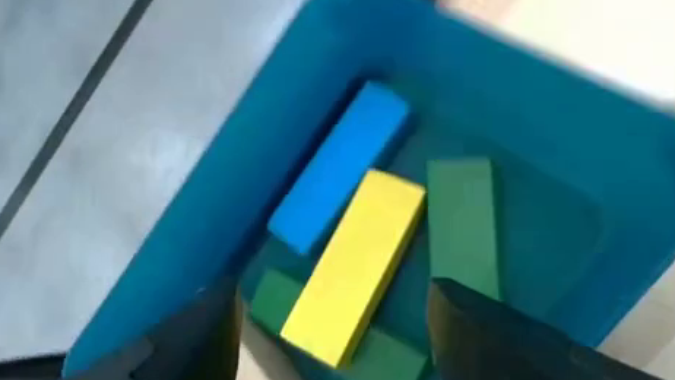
Estimate the blue bar's real width, not how big it looks in the image. [millimeters] It measures about 22 mm.
The blue bar — real length (millimeters)? I'd say 76 mm.
Camera distance of the blue bar (millimeters)? Around 198 mm.
From this vantage point, how far off is the teal tray (millimeters)? Approximately 141 mm.
What's the spatial distance between the blue bar at (338, 165) and the teal tray at (627, 168) (millimeters)? Roughly 99 mm in a straight line.
